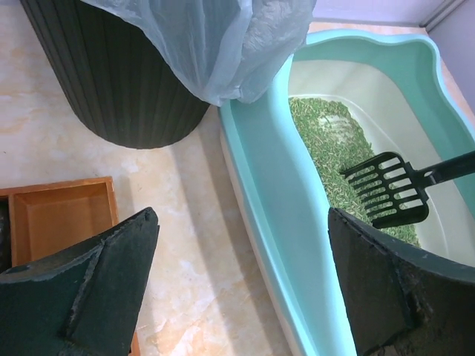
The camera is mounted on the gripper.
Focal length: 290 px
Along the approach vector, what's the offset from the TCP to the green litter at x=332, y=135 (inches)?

11.5 inches

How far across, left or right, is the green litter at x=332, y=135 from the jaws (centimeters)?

right 15.0 centimeters

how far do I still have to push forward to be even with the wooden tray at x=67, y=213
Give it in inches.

3.6 inches

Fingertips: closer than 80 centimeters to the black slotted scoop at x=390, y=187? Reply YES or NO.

YES

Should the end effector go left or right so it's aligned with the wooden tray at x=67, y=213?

left

